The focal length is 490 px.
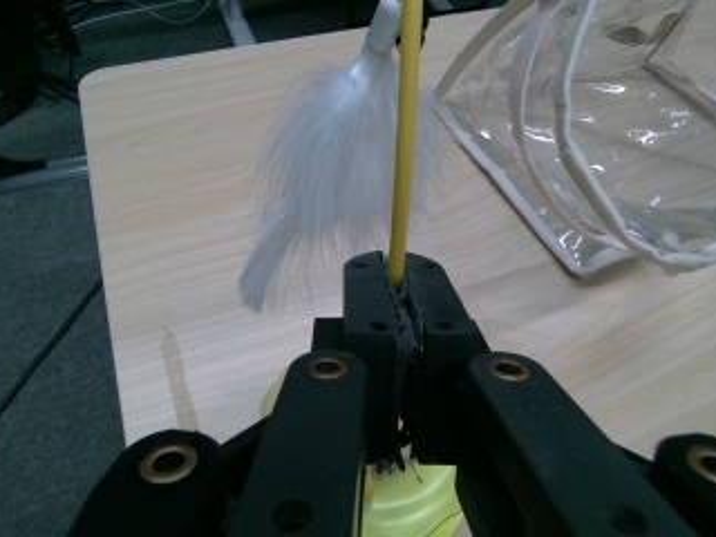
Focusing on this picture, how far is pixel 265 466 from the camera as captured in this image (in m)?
0.054

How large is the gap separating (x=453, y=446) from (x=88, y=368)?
0.988 m

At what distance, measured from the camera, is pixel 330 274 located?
31.6 cm

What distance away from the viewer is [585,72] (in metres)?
0.477

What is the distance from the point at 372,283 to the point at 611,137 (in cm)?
39.7

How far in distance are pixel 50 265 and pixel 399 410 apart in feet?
3.794

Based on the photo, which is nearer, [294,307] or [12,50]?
[294,307]

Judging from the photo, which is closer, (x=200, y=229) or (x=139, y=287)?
(x=139, y=287)

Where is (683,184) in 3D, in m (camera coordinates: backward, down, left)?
(-0.393, -0.067, -0.261)

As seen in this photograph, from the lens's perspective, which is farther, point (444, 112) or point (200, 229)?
point (444, 112)

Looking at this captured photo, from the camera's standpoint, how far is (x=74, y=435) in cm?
83.3

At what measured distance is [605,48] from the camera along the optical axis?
508mm

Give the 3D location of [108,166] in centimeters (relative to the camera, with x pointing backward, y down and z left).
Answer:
(-35.7, -7.6, 18.6)

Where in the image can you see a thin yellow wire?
(406, 135)

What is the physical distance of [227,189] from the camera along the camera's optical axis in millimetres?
353

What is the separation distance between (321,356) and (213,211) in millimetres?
283

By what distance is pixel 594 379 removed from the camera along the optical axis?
286 mm

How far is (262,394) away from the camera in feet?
0.871
